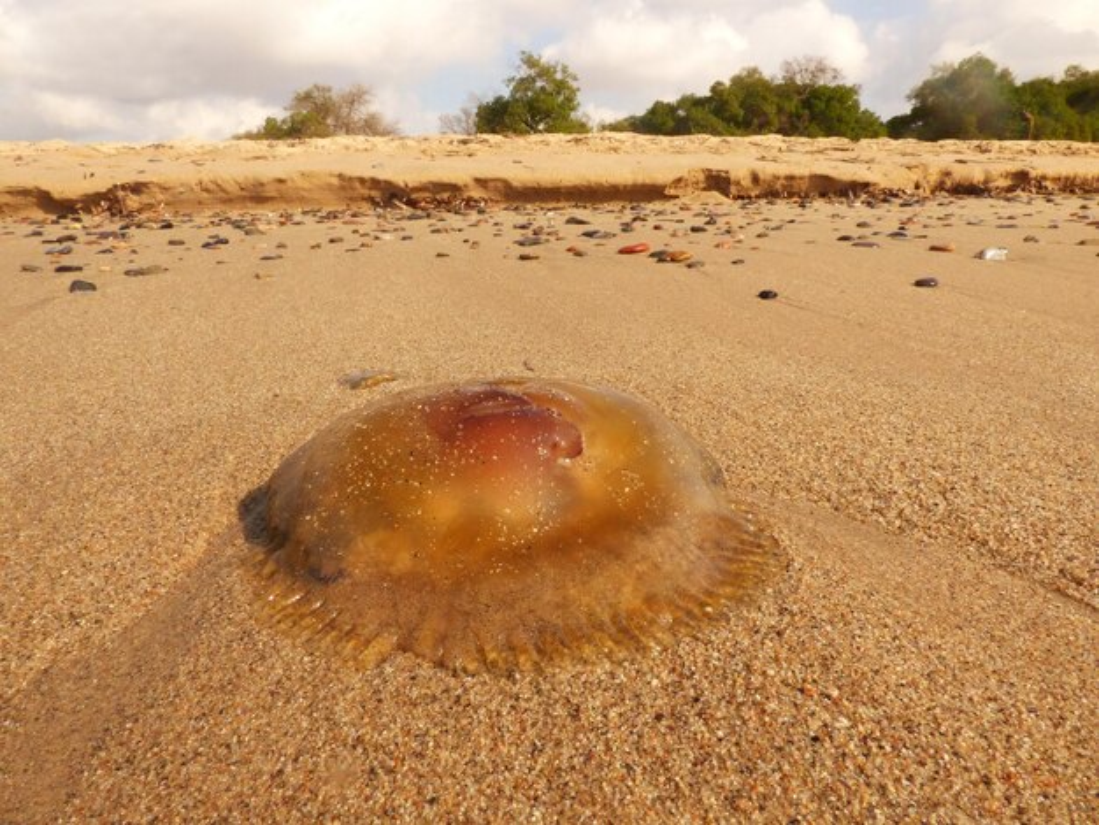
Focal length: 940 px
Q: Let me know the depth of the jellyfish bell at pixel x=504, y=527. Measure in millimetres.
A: 348 millimeters or so.
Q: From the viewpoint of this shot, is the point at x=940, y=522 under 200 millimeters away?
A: Nope
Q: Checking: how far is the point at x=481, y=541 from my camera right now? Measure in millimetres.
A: Roughly 348 millimeters from the viewpoint.
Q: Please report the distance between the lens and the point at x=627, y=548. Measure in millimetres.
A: 351 millimeters from the camera.
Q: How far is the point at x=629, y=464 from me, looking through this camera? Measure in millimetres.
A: 357 millimeters from the camera.
